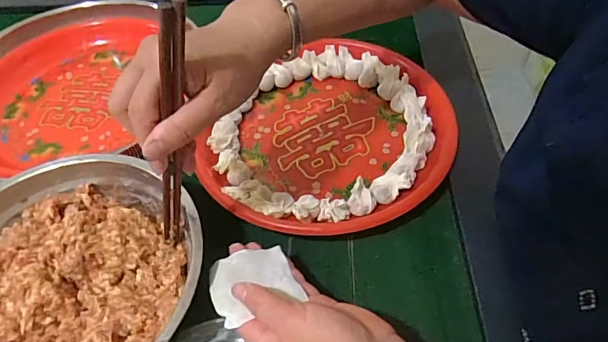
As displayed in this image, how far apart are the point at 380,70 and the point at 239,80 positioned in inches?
11.22

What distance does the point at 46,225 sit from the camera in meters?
0.392

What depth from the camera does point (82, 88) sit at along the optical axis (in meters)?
0.587

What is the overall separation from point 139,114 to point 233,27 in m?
0.092

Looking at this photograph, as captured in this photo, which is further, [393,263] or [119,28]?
[119,28]

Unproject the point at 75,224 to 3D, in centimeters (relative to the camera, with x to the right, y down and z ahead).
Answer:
(-19.8, 4.6, 37.6)

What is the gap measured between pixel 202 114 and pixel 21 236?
8.59 inches

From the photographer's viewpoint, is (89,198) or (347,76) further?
(347,76)

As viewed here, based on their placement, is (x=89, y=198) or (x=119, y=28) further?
(x=119, y=28)

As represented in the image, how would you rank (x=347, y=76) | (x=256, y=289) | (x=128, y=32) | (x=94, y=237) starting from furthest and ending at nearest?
(x=128, y=32)
(x=347, y=76)
(x=94, y=237)
(x=256, y=289)

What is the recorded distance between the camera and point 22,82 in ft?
1.956

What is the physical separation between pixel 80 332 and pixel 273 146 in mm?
267

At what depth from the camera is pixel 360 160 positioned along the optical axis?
484 millimetres

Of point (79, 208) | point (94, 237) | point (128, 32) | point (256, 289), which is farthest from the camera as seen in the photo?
point (128, 32)

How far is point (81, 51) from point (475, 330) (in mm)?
623

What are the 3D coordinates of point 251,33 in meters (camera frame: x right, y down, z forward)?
(-0.037, -0.097, 0.307)

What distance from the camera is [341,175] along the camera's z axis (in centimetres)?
47.4

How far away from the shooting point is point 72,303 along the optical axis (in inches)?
13.55

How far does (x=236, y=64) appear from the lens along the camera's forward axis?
0.293m

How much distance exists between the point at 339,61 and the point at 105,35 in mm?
346

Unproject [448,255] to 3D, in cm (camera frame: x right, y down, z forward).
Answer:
(13.4, 7.9, 40.4)

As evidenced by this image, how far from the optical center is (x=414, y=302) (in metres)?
0.382

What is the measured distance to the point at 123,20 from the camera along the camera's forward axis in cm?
63.2
